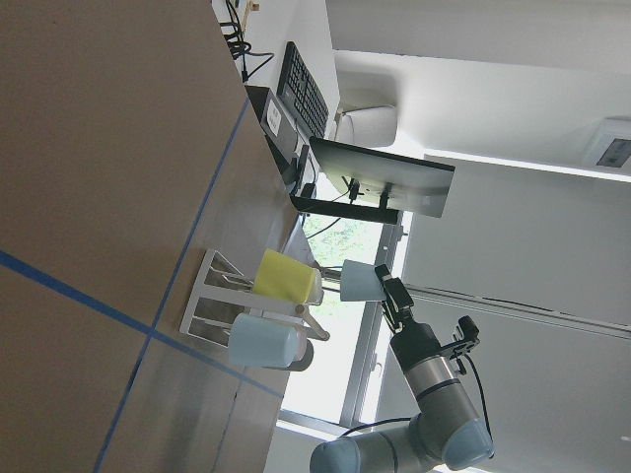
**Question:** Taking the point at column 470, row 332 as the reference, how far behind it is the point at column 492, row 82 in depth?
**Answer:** 148.3 cm.

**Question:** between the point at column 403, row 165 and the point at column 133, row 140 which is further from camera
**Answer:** The point at column 403, row 165.

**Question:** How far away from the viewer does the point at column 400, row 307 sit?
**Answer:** 72.2 cm.

